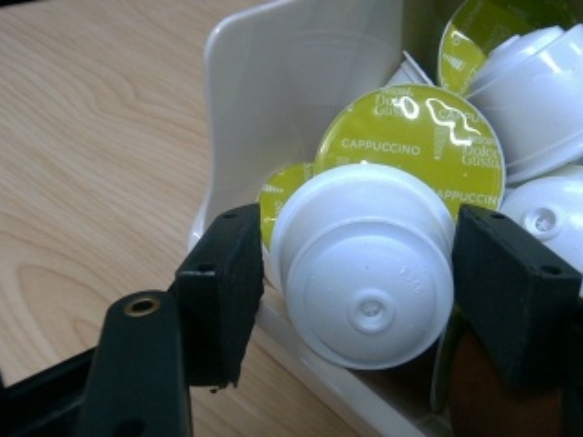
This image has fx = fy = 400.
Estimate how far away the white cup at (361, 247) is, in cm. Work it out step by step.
Physical size ≈ 4.5 cm
Edges: (361, 164), (361, 368)
Size in pixels = 368 − 164 = 204 px
Depth = focal length × physical size ÷ size in pixels = 400 × 4.5 ÷ 204 = 8.8 cm
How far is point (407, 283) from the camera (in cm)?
8.3
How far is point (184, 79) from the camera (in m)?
0.295
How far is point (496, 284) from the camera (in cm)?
7.4
